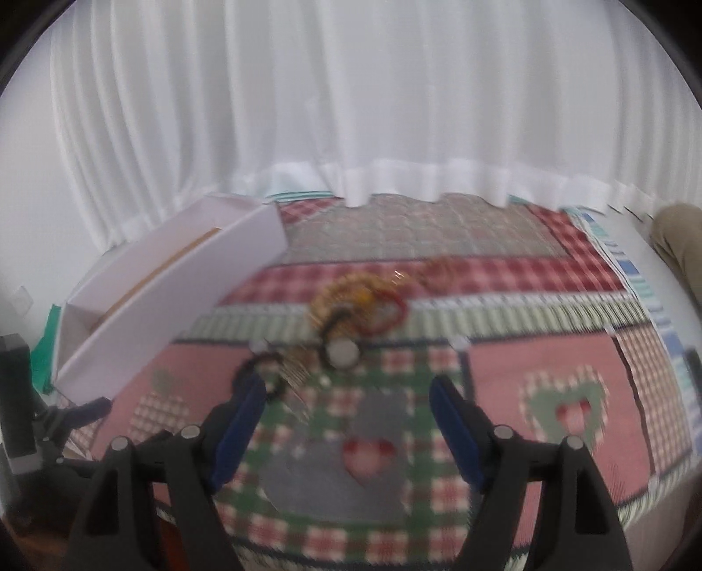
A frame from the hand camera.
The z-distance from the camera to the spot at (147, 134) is 20.9 in.
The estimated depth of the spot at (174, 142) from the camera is 21.8 in.
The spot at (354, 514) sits 6.8 in from the camera.
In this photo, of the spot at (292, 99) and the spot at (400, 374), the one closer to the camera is the spot at (400, 374).
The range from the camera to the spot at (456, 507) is 6.4 in.
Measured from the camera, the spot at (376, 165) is 21.7 in away.
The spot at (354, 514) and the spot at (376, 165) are 24.4 in apart.
